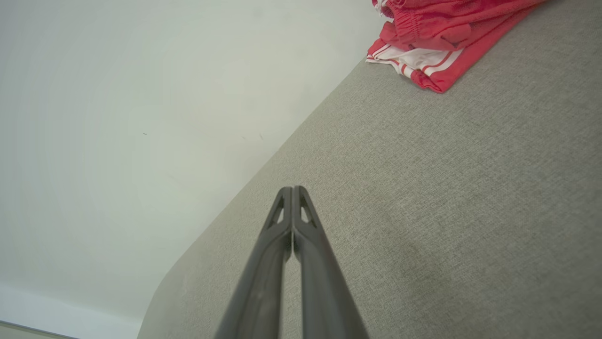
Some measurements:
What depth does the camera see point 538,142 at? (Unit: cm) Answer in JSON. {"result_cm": 14.5}
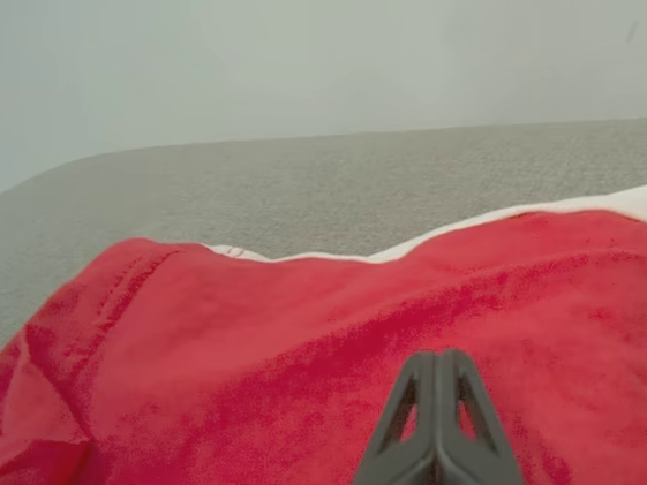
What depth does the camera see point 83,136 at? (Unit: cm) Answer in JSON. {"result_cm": 89.7}
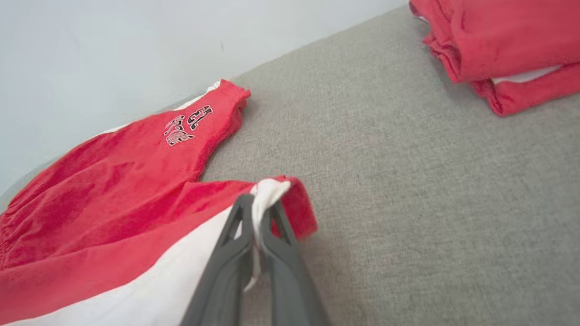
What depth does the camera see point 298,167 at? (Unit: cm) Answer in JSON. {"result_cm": 22.0}
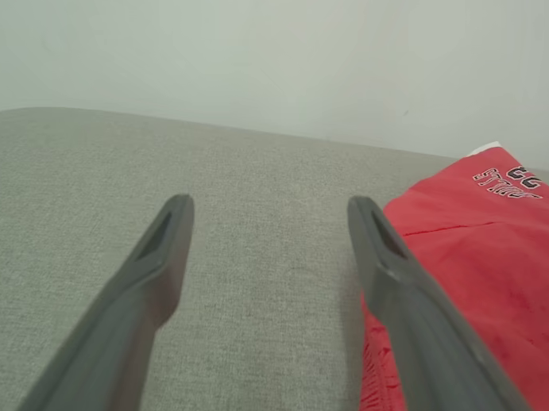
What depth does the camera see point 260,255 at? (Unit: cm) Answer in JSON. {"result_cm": 27.0}
